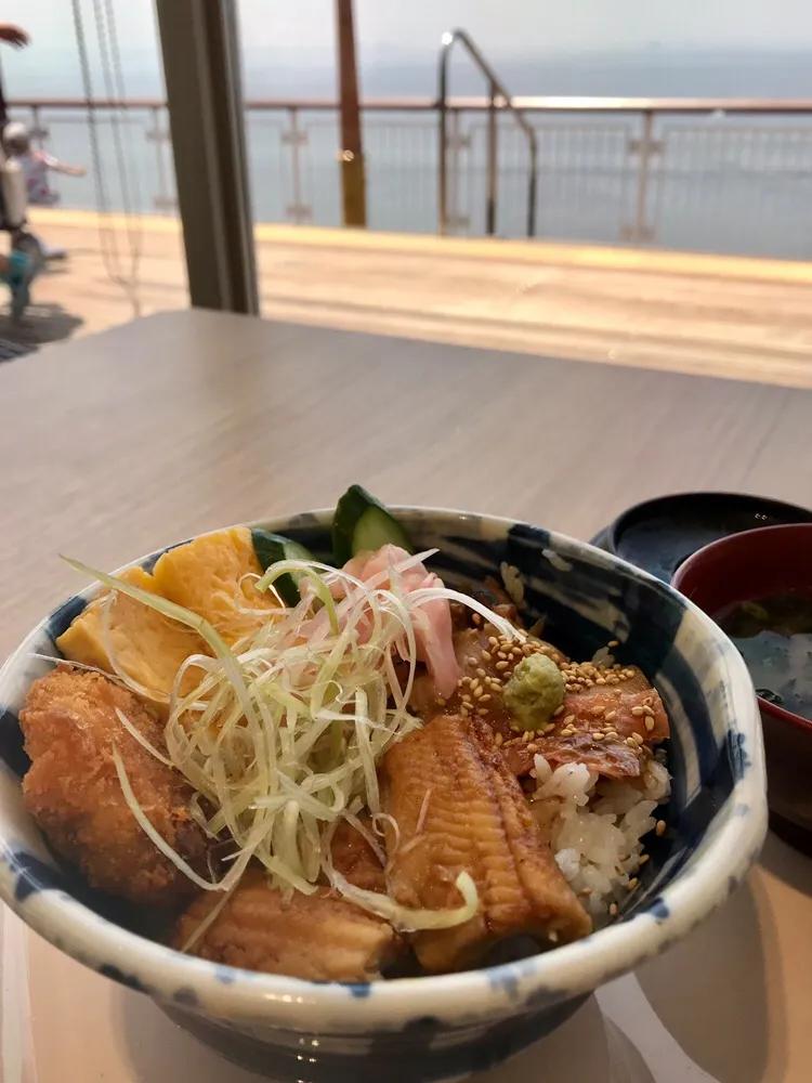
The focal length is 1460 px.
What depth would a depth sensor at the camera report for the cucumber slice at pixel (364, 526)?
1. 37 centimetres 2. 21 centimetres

1

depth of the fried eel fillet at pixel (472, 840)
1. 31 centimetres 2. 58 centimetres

1

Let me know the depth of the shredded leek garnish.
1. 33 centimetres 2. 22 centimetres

1

